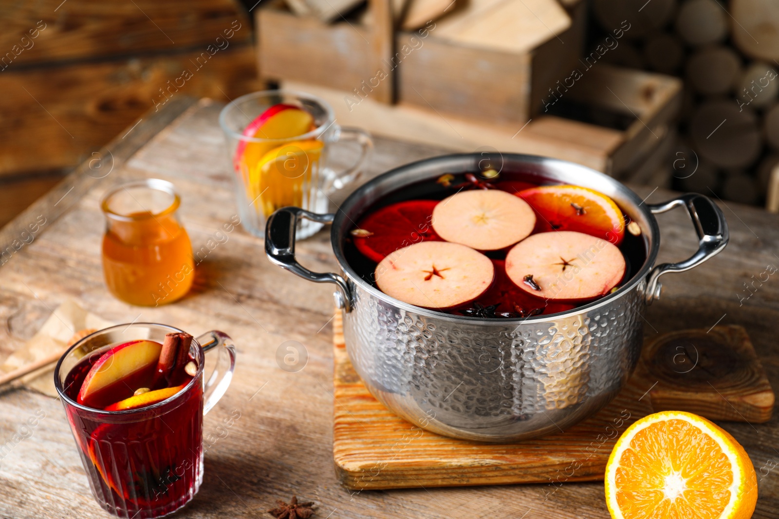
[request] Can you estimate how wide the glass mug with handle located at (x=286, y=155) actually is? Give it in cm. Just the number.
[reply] 10.7
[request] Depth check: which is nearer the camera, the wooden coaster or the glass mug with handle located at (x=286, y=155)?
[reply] wooden coaster
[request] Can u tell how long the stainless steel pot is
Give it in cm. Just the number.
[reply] 25.7
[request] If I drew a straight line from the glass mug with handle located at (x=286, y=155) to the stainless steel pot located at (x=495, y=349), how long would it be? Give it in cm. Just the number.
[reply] 30.9
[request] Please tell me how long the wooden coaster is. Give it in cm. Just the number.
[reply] 26.7
